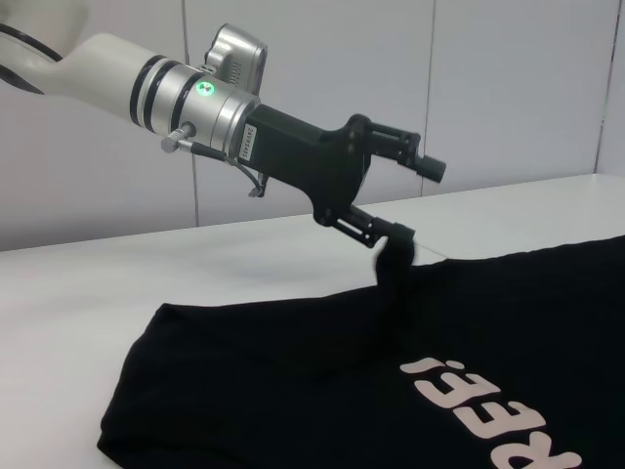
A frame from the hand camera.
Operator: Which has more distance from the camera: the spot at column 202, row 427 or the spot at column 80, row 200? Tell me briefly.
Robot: the spot at column 80, row 200
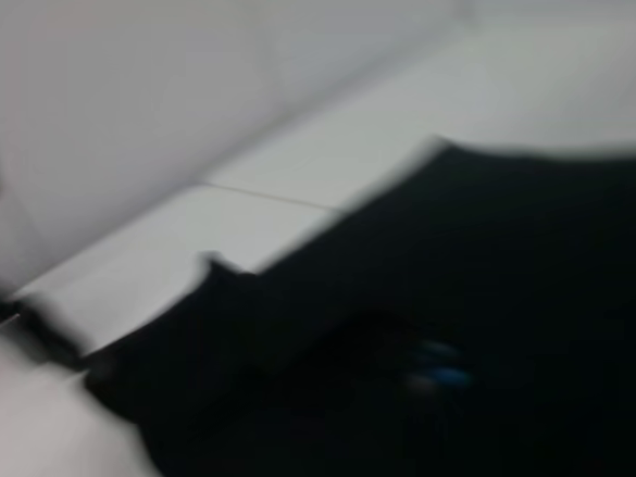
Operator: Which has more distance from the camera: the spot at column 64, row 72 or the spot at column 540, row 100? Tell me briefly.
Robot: the spot at column 64, row 72
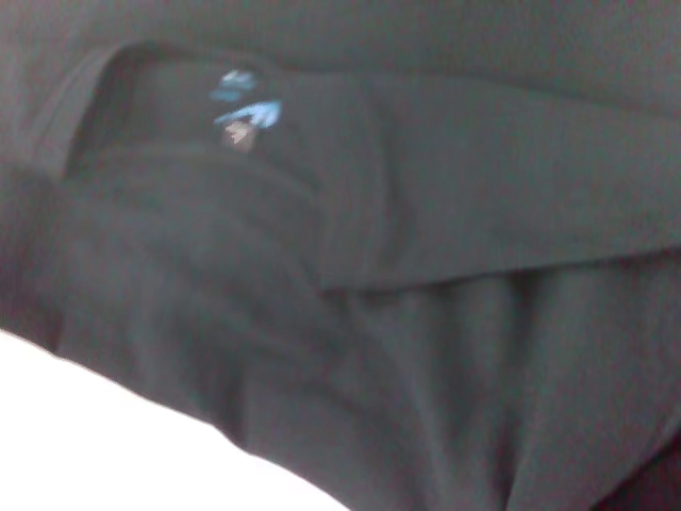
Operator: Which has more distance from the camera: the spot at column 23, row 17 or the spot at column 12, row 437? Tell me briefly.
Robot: the spot at column 23, row 17
